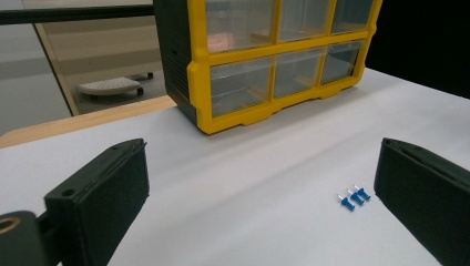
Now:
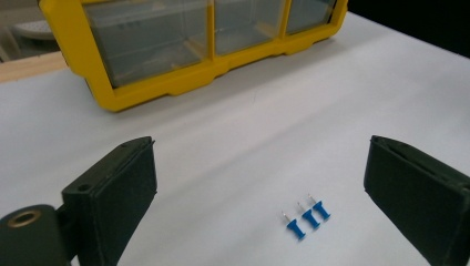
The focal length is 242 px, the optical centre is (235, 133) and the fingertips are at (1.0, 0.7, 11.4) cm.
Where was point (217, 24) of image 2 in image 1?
[276, 77]
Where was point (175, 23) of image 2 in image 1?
[241, 79]
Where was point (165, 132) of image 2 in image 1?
[244, 148]
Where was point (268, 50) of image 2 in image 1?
[308, 95]
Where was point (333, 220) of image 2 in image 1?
[373, 200]
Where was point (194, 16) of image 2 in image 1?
[256, 73]
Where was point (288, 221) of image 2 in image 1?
[341, 199]
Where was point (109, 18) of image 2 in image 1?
[219, 73]
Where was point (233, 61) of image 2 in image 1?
[284, 102]
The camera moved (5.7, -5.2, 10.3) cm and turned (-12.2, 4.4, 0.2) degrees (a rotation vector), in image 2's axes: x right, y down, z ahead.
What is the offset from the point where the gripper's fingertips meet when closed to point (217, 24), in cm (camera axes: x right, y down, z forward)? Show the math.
Match in image 1: (276, 77)
Lens distortion: small
Without the rotation = (276, 77) rotated by (12.2, -4.4, -0.2) degrees = (259, 20)
Shift in x = 259 - 217 = 42 px
Pixels from centre = 259 - 235 = 24 px
Depth = (focal length × move right - pixels from centre × move ahead) / shift = (242 × 5.7 - 24 × 10.3) / 42 = (1379.4 - 247.2) / 42 = 1132.2 / 42 = 27.0 cm
Right of the camera = (x - centre x) × depth / focal length = (217 - 235) × 27.0 / 242 = -2.0 cm
Down from the camera = (y - centre y) × depth / focal length = (24 - 133) × 27.0 / 242 = -12.2 cm
From the fingertips = (right, down, depth) - fingertips = (-2.0, -12.2, 27.0) - (1.0, 0.7, 11.4) = (-3.0, -12.9, 15.6) cm
If I closed now, would that point be between the fingertips? no
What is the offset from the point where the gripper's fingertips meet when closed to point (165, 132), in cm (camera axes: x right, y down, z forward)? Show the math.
Match in image 1: (244, 148)
Lens distortion: small
Without the rotation = (244, 148) rotated by (12.2, -4.4, -0.2) degrees = (225, 96)
Shift in x = 225 - 165 = 60 px
Pixels from centre = 225 - 235 = -10 px
Depth = (focal length × move right - pixels from centre × move ahead) / shift = (242 × 5.7 - (-10) × 10.3) / 60 = (1379.4 - (-103)) / 60 = 1482.4 / 60 = 24.7 cm
Right of the camera = (x - centre x) × depth / focal length = (165 - 235) × 24.7 / 242 = -7.1 cm
Down from the camera = (y - centre y) × depth / focal length = (132 - 133) × 24.7 / 242 = -0.1 cm
From the fingertips = (right, down, depth) - fingertips = (-7.1, -0.1, 24.7) - (1.0, 0.7, 11.4) = (-8.1, -0.8, 13.3) cm
If I closed now, would that point be between the fingertips? no
